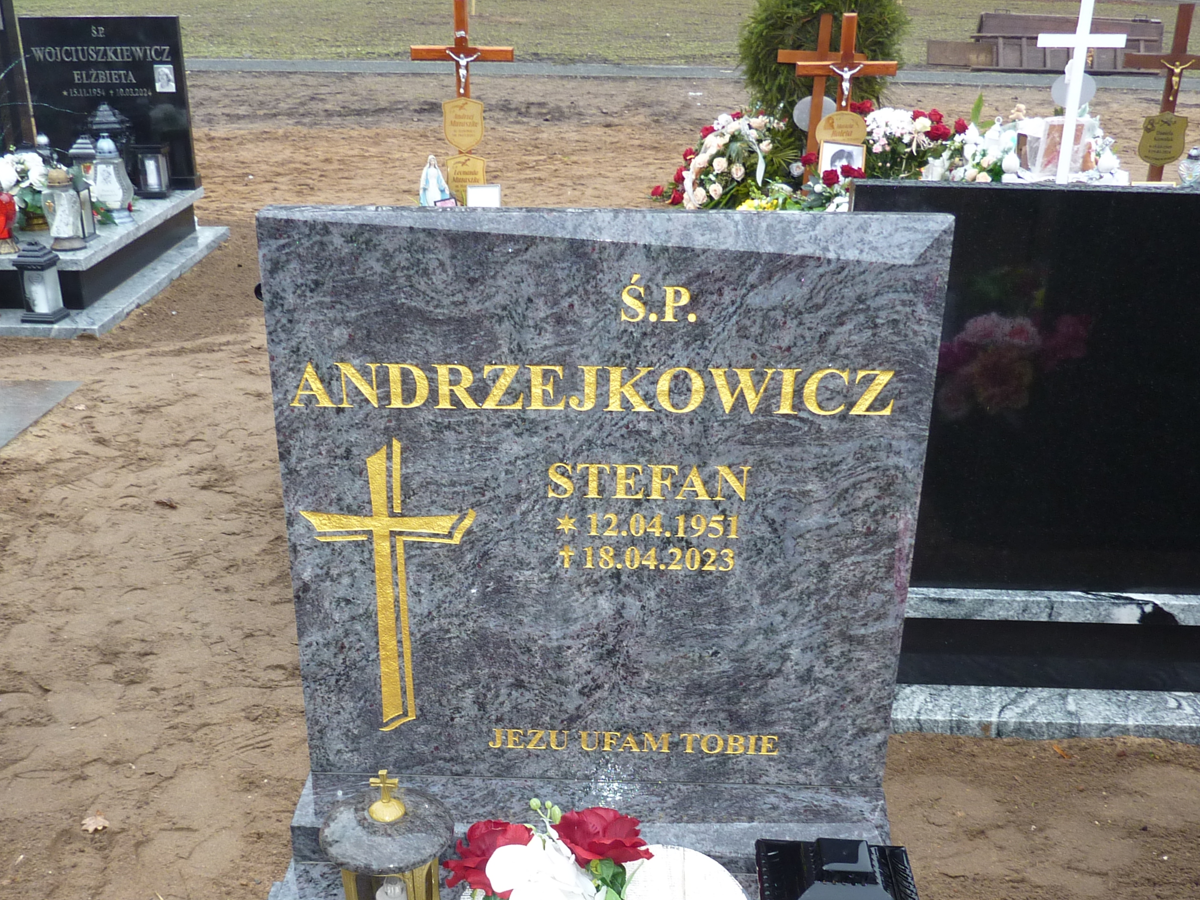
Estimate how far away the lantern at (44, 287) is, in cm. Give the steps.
Edge pixels: (34, 241), (45, 324)
Real size ≈ 31.5 cm
Size in pixels = √((45 − 34)² + (324 − 241)²) = 84 px
Focal length ≈ 1260 px
Distance = focal length × real size ÷ size in pixels = 1260 × 31.5 ÷ 84 = 472.5 cm
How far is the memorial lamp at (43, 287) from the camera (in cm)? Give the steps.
Edge pixels: (34, 241), (45, 323)
Real size ≈ 31.5 cm
Size in pixels = √((45 − 34)² + (323 − 241)²) = 83 px
Distance = focal length × real size ÷ size in pixels = 1260 × 31.5 ÷ 83 = 478.2 cm
